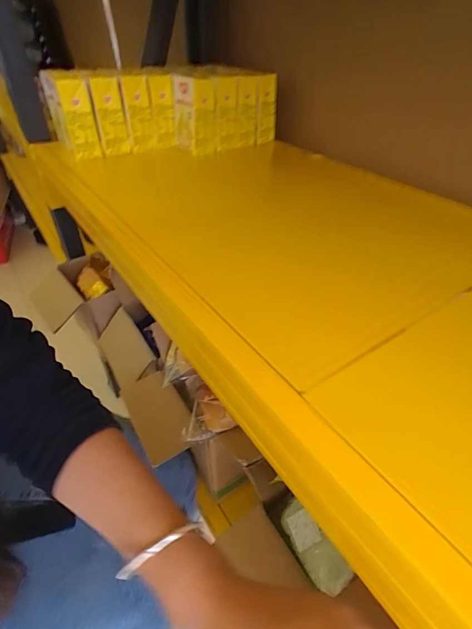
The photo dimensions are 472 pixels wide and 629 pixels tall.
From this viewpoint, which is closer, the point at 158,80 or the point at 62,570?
the point at 62,570

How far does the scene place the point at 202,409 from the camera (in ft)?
1.315

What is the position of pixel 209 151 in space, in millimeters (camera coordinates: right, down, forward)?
(-44, -272, 569)

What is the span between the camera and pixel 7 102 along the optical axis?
1013mm

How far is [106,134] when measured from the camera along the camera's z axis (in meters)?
0.535

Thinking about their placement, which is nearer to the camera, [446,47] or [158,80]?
[446,47]

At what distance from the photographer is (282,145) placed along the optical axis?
0.603m

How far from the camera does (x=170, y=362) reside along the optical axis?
0.460 meters

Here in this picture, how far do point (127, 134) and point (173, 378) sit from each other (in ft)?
1.281

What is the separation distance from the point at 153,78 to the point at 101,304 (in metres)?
0.365

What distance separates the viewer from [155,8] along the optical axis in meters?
0.700

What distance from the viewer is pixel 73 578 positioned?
339mm

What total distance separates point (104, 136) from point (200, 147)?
0.149 m

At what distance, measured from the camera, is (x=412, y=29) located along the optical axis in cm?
32.5

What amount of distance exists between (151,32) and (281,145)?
425 millimetres

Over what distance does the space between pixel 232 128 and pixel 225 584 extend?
60.2 cm

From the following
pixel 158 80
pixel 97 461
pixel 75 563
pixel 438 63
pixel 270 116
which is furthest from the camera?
pixel 270 116

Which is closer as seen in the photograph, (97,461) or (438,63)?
(97,461)

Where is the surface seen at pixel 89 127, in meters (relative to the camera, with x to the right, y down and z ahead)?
(-0.214, -0.273, 0.497)

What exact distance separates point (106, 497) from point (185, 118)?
527mm

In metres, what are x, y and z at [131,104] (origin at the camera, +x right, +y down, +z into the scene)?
(-0.162, -0.324, 0.526)

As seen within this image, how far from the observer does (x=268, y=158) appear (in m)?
0.587

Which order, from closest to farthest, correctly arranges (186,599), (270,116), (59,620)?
(186,599) → (59,620) → (270,116)
